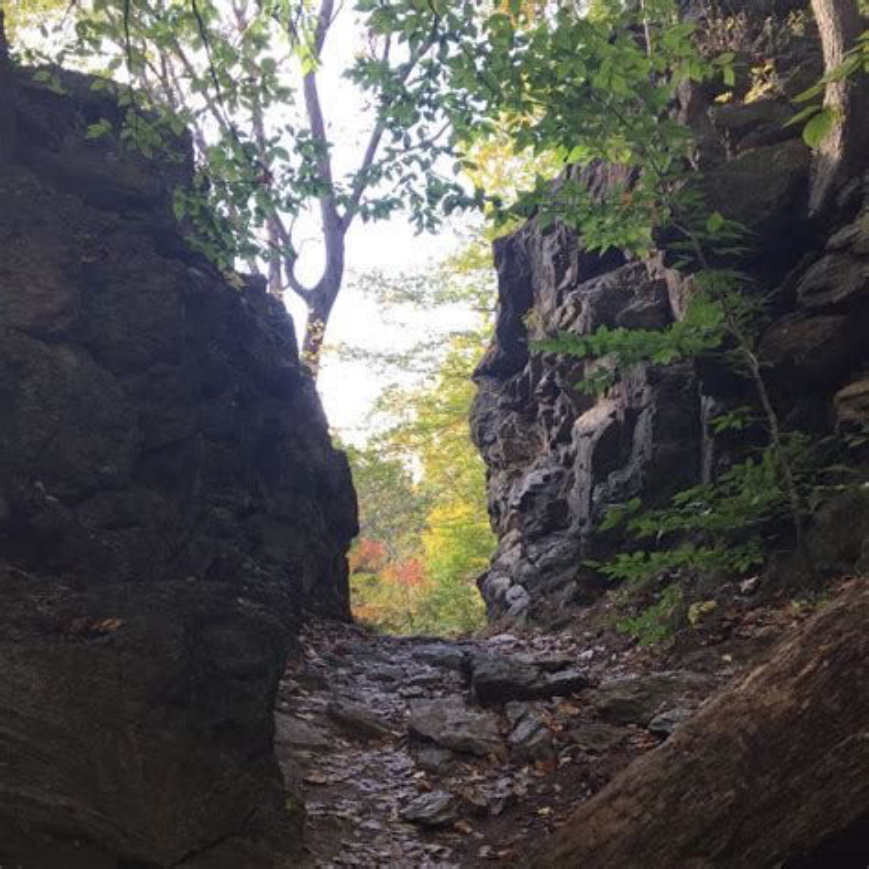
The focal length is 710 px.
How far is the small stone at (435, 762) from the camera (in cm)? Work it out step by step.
Endpoints: (416, 760), (454, 760)
True span: about 33.2 cm
Apparent span = 454 - 416 = 38 px
Depth = focal length * true span / apparent span = 710 * 33.2 / 38 = 620.3 cm
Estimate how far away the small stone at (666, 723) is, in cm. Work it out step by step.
Endpoints: (651, 736), (683, 706)
True span: about 34.4 cm
Apparent span = sqrt((683 - 651)^2 + (736 - 706)^2) = 44 px
Depth = focal length * true span / apparent span = 710 * 34.4 / 44 = 555.1 cm
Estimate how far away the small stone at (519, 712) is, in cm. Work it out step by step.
Endpoints: (503, 711), (530, 711)
True span: about 27.1 cm
Apparent span = 530 - 503 = 27 px
Depth = focal length * true span / apparent span = 710 * 27.1 / 27 = 712.6 cm
